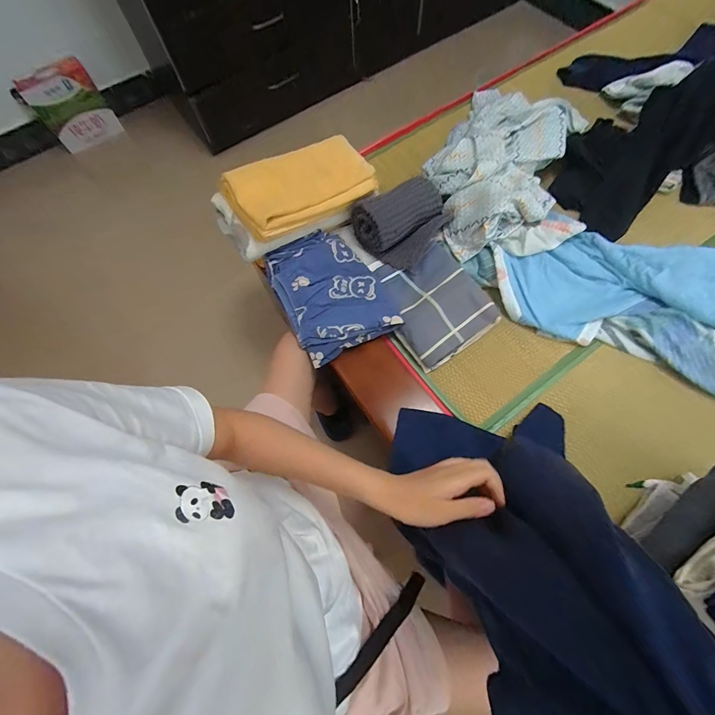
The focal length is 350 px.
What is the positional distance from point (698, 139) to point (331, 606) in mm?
1198

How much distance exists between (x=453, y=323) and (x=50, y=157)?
6.382 feet

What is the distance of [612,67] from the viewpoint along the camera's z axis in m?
1.03

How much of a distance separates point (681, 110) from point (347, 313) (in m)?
0.92

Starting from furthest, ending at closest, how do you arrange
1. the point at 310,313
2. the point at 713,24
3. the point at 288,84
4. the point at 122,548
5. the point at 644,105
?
the point at 288,84, the point at 713,24, the point at 644,105, the point at 310,313, the point at 122,548

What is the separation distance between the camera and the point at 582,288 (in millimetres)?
749

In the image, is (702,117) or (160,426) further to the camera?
(702,117)

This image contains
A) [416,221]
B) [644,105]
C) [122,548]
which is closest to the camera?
[122,548]

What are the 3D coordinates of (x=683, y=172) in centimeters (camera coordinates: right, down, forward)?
(78.7, -44.8, 84.0)

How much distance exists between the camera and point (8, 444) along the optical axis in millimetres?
191

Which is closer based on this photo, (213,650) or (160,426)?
(213,650)

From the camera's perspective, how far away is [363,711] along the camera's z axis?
1.513 ft

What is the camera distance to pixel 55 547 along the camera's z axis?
182 mm

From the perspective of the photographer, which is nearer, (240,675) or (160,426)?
(240,675)

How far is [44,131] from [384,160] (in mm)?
1493

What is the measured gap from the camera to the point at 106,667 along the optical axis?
0.549 feet

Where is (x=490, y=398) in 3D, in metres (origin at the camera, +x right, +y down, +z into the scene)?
(0.270, 0.081, 0.713)

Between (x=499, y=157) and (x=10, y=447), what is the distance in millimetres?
893

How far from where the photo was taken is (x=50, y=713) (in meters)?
0.15

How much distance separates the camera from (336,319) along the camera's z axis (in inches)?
26.90

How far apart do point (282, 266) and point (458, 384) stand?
44.2 cm

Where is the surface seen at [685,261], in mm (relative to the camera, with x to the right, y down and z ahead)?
(733, -216, 782)

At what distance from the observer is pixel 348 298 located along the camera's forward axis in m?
0.72
